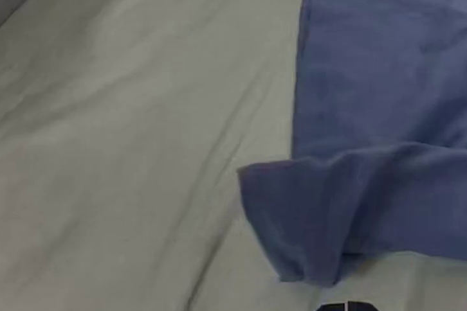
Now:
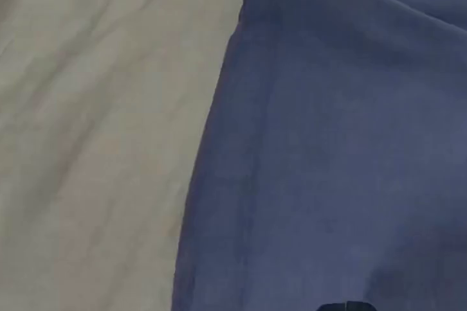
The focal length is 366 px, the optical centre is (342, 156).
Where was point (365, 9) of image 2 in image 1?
out of view
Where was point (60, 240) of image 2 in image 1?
[208, 44]
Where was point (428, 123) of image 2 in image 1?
[408, 4]
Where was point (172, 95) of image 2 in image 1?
out of view
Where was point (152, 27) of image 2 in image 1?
out of view
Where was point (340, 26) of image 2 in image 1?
out of view
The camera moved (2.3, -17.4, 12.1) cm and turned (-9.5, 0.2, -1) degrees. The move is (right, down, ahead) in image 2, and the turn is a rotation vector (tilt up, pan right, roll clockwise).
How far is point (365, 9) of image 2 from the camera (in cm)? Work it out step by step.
Same point in image 1: out of view, so can't triangulate
Depth ≈ 18.4 cm
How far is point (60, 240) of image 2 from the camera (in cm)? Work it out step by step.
Same point in image 1: (208, 44)
Lens distortion: too large to triangulate
Depth ≈ 13.2 cm
